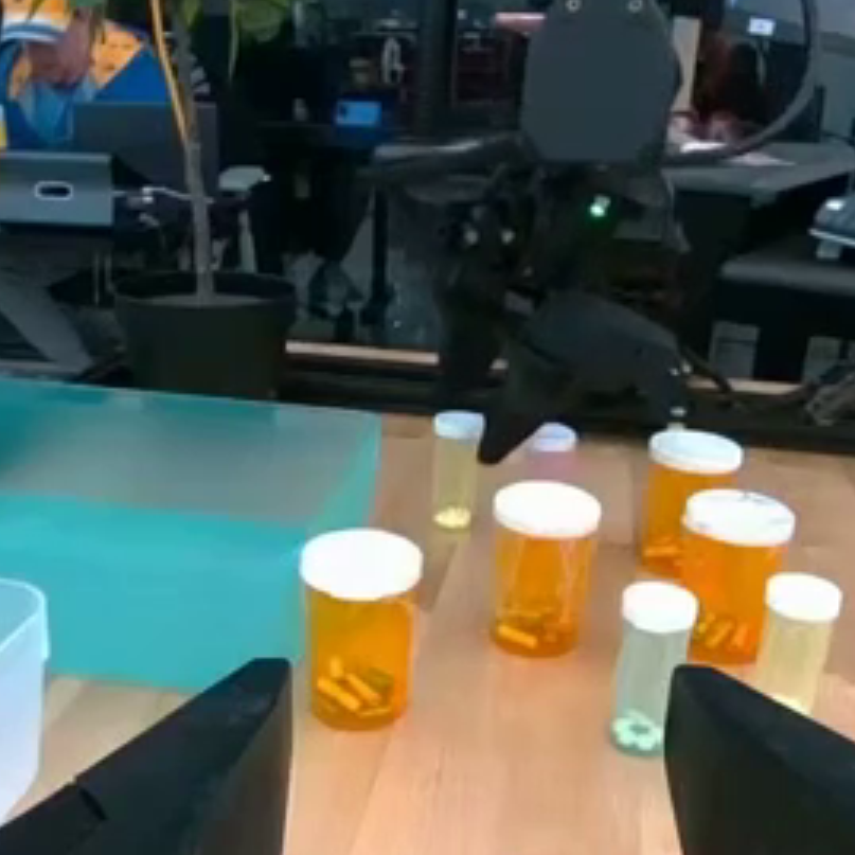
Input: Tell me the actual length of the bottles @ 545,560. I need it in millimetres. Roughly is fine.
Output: 74 mm
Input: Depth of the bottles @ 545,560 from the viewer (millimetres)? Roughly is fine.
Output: 419 mm
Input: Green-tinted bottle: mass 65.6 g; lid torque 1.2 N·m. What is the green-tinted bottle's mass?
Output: 65.6 g
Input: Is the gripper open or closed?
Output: The gripper is open.
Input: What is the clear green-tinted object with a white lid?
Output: A small pill bottle.
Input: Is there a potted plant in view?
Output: Yes, a potted plant stands in the background.
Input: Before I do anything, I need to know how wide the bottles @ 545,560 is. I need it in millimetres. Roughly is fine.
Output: 39 mm
